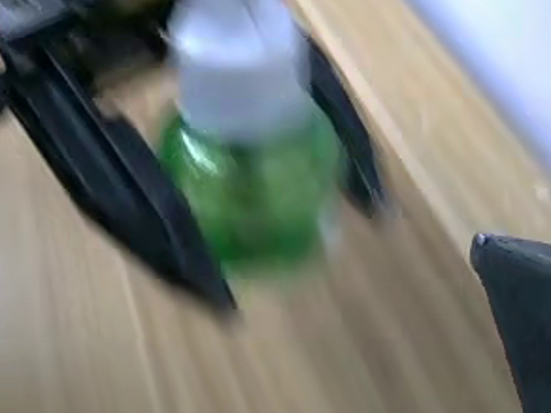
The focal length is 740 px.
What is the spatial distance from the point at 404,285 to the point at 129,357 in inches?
4.88

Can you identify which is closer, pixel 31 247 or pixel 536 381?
pixel 536 381

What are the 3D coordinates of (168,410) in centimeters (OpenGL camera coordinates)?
(-4.4, -8.4, -30.5)

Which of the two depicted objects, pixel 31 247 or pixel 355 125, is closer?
pixel 355 125

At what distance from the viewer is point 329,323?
12.88 inches

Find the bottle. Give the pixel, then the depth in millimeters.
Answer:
[251,142], 161 millimeters

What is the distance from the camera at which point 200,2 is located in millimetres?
144

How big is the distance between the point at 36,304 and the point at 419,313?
172 millimetres

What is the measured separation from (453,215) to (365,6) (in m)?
0.16

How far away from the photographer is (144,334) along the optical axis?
1.070 feet

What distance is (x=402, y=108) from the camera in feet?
1.32

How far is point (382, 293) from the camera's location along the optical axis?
1.102 ft

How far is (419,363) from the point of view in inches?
12.39

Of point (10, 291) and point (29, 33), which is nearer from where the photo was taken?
point (29, 33)

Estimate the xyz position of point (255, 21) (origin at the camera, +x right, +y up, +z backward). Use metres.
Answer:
(-0.004, 0.037, -0.147)

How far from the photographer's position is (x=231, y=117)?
15.7cm

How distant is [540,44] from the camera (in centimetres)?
39.3

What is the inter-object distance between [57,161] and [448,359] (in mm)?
201
